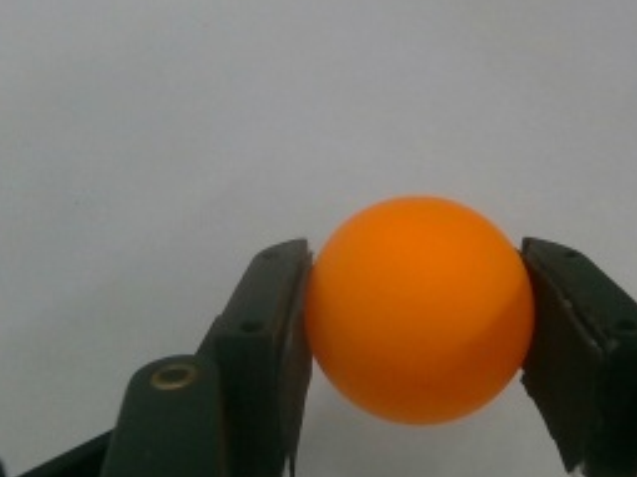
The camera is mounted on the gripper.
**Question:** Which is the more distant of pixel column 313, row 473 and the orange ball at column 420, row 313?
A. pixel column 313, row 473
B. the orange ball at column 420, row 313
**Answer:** A.

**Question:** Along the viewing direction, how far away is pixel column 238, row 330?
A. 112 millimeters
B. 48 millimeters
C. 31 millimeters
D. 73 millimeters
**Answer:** D.

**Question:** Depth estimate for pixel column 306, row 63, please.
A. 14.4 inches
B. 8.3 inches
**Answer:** B.

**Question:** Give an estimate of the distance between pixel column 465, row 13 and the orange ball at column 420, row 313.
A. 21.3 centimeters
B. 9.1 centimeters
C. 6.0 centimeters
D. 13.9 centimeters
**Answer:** A.

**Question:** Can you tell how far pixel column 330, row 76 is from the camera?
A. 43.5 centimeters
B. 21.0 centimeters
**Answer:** B.

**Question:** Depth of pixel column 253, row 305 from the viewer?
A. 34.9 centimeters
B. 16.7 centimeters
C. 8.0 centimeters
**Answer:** C.

